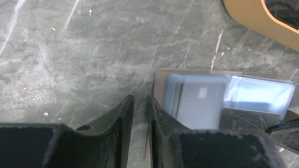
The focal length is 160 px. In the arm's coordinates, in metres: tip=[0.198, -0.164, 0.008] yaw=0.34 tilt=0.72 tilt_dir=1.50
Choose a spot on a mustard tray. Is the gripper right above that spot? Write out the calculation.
Mustard tray: pixel (248, 17)
Where the gripper would land: (138, 95)
Error right in the image ≈ 0.088 m
Error up in the image ≈ 0.071 m
Image right, in the arm's axes = (cos(yaw), sin(yaw)) = (cos(0.34), sin(0.34)) = (0.943, 0.333)
Image up, in the arm's axes = (-sin(yaw), cos(yaw)) = (-0.333, 0.943)
Move = error right · image right + error up · image up = 0.088 · (0.943, 0.333) + 0.071 · (-0.333, 0.943) = (0.059, 0.096) m
New position = tip + move = (0.198, -0.164) + (0.059, 0.096) = (0.257, -0.068) m
Distance to move = √(0.059² + 0.096²) = 0.113 m
Lined up (within 0.02 m)? 0.113 ≥ 0.02, so no
